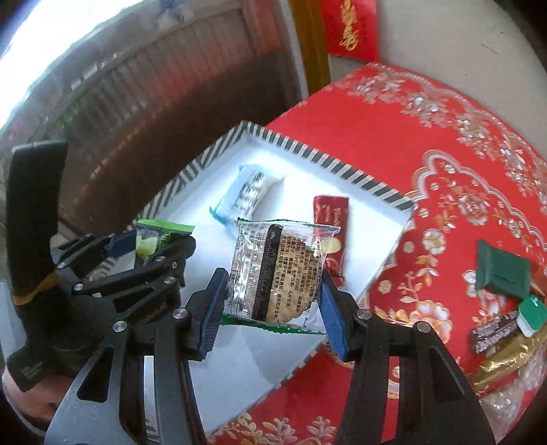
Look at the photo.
Q: How far do you reckon point x=221, y=370 is from point x=333, y=212, in inches?
A: approximately 7 inches
Q: how far away is point x=187, y=68 from the camera in this shot
In inches, please.
A: approximately 13 inches
Q: Estimate how far from the lens point x=335, y=291 is. In inches, please.
A: approximately 4 inches
Q: How far from the camera would you say point x=333, y=212 is, in inches?
A: approximately 7 inches
